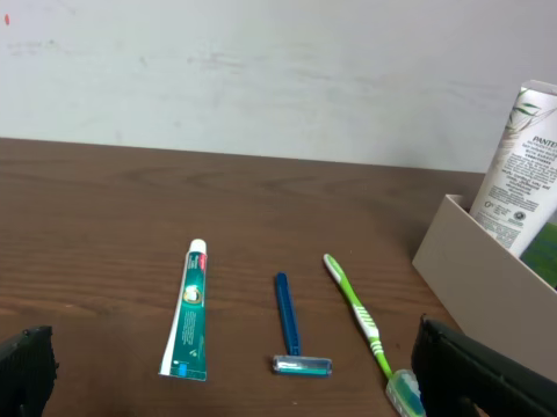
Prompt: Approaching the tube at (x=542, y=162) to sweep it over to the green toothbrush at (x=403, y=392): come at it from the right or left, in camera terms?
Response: right

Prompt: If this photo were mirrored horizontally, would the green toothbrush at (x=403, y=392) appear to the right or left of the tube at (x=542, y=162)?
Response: right

